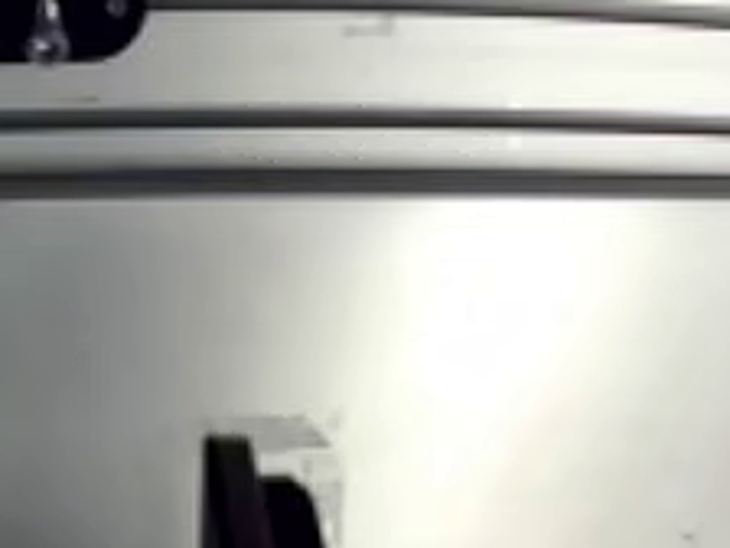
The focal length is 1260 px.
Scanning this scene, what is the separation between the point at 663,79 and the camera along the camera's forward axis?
541mm

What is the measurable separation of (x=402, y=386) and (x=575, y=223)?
0.109 meters

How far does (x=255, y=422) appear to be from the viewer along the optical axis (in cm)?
56.7

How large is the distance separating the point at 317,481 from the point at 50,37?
250 millimetres

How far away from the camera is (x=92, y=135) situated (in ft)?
1.661

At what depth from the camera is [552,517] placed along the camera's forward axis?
2.043 feet

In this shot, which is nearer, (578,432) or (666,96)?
(666,96)

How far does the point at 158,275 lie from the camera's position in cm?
52.9

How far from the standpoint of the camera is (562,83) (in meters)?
0.534

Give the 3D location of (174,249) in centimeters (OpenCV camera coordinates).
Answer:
(-8.1, -1.0, 52.5)

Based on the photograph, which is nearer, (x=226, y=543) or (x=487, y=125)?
(x=226, y=543)

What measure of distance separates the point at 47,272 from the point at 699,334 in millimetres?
307

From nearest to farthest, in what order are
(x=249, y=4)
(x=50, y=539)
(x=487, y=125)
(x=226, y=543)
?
1. (x=226, y=543)
2. (x=249, y=4)
3. (x=487, y=125)
4. (x=50, y=539)

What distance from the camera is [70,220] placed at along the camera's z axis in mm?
511

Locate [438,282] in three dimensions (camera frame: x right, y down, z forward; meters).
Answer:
(0.032, 0.004, 0.555)

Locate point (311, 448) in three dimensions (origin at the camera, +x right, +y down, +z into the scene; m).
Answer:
(-0.024, 0.080, 0.576)

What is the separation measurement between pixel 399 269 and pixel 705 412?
0.603ft

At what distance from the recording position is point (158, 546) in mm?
586

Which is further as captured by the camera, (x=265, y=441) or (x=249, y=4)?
(x=265, y=441)

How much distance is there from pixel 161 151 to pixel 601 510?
290mm

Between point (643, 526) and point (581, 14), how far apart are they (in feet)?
0.883

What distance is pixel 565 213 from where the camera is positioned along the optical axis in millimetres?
551

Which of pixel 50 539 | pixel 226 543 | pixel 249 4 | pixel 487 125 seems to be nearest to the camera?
pixel 226 543
